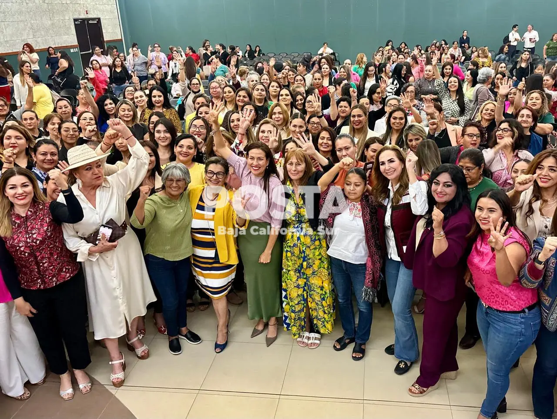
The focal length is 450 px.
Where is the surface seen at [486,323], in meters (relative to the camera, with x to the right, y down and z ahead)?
(1.28, 0.70, 2.77)

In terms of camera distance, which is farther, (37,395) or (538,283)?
(37,395)

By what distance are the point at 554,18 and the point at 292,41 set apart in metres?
10.8

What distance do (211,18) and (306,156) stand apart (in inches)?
760

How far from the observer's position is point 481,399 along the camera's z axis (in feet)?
10.2

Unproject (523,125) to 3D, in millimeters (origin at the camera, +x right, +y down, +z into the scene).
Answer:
(2306, -786, 4234)

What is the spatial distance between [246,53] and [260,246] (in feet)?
52.4

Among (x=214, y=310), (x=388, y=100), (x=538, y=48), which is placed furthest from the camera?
(x=538, y=48)

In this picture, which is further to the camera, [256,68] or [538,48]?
[538,48]

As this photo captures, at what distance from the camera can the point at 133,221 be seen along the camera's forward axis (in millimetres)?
3293

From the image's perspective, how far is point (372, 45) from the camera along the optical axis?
19.9 m

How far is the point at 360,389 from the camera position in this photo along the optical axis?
3.24 metres

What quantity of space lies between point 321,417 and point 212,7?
20532 mm

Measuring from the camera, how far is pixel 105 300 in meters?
3.32

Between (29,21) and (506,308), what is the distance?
1619 cm

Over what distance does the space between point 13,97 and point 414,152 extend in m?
8.30

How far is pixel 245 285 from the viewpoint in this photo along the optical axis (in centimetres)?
466

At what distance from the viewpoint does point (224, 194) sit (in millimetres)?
3494

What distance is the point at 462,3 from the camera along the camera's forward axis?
18922 millimetres

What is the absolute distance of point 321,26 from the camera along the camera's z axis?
2008 cm

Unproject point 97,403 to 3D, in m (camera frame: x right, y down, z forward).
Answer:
(-1.32, 1.42, 3.29)

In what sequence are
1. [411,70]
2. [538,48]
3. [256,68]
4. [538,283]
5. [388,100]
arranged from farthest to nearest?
[538,48] > [256,68] > [411,70] > [388,100] > [538,283]

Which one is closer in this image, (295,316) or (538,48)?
(295,316)
